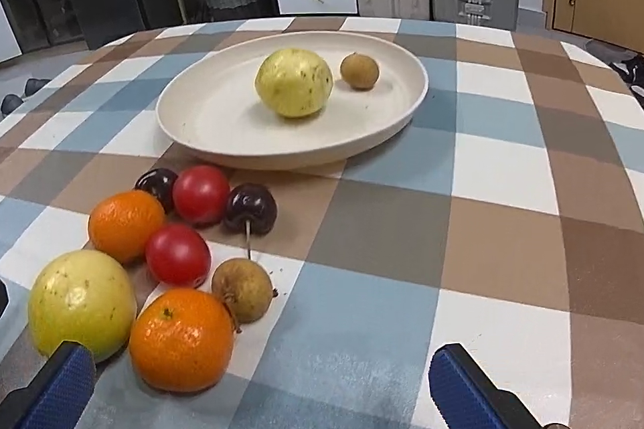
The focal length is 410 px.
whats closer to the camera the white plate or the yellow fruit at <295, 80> yellow fruit
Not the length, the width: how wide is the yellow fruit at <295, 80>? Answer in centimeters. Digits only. 5.0
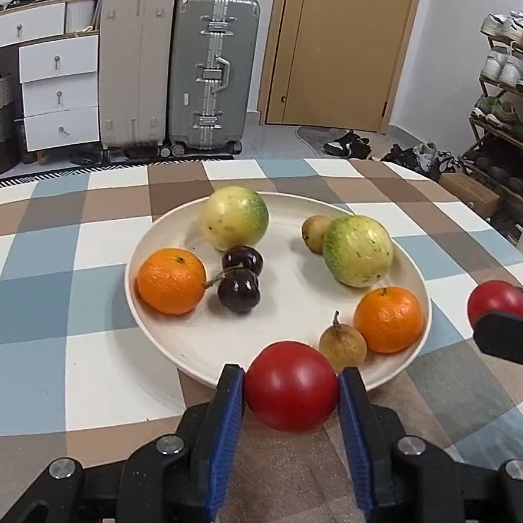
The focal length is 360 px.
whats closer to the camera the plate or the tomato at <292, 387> tomato
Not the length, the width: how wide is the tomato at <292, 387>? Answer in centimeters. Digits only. 3.1
